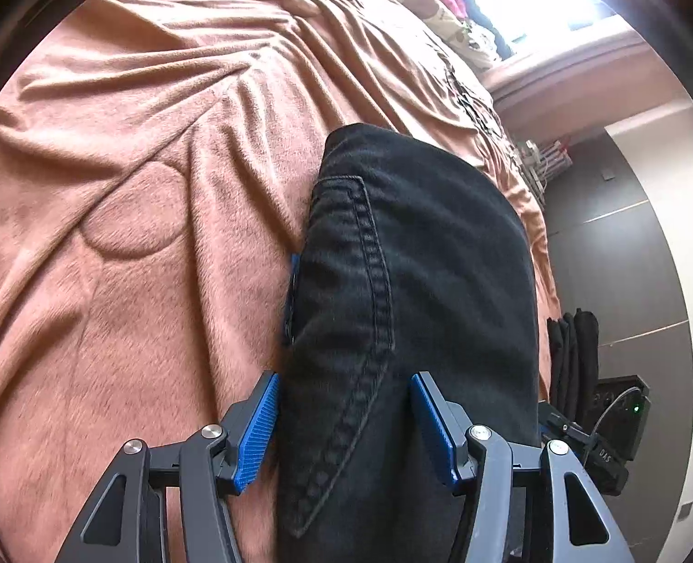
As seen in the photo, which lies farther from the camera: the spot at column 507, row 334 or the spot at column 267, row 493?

The spot at column 507, row 334, it's more distant.

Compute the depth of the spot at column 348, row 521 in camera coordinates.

It's roughly 77 millimeters from the lens.

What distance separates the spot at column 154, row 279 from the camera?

97 millimeters from the camera.

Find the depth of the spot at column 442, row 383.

Depth: 115 millimeters.

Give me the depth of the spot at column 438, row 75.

Maybe 452 millimeters.

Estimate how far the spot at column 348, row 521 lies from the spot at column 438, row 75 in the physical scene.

The distance is about 672 millimeters.

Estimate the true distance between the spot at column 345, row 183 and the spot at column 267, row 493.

About 146 millimeters.

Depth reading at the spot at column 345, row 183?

It's 134 millimeters away.

